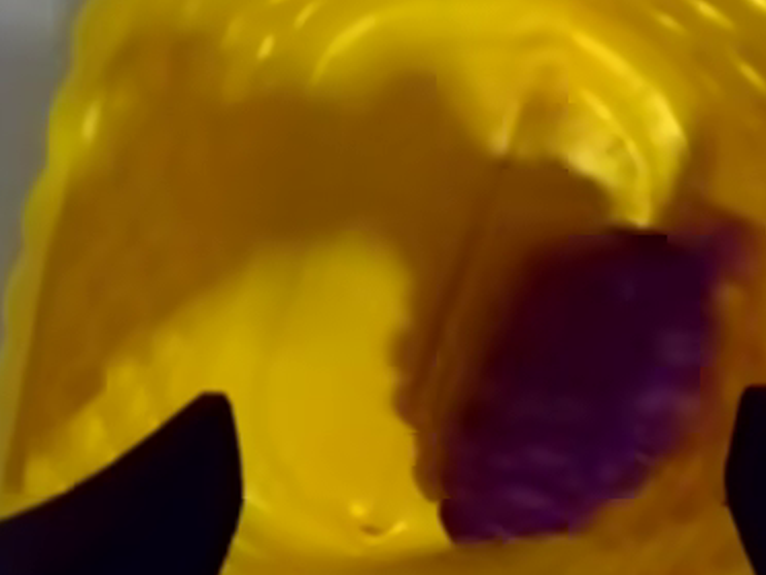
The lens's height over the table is two hundred forty-one millimetres.
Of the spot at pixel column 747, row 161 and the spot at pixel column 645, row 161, the spot at pixel column 747, row 161 is higher.
